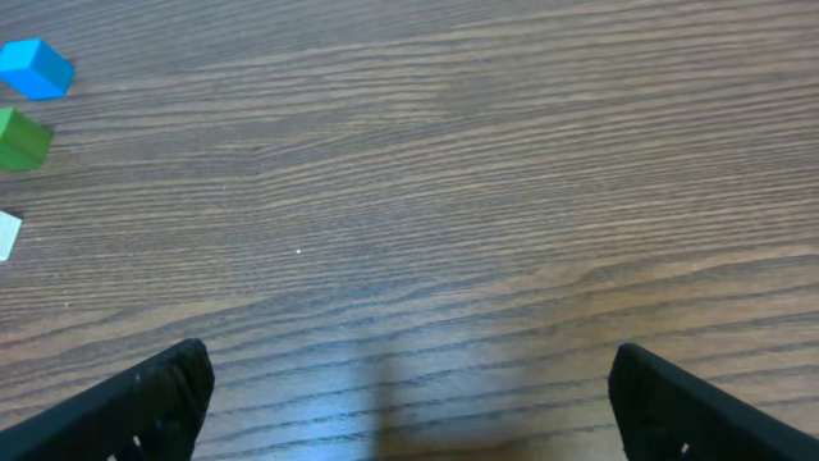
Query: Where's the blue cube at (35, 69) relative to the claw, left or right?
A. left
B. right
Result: A.
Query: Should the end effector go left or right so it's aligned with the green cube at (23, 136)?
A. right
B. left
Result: B.
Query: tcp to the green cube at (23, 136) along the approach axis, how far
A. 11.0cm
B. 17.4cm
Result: B.
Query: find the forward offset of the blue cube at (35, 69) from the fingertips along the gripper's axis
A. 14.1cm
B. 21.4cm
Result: B.
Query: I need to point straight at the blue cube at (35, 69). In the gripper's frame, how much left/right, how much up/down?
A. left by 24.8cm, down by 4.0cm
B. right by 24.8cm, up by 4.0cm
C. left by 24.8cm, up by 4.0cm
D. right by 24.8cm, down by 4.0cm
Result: C.
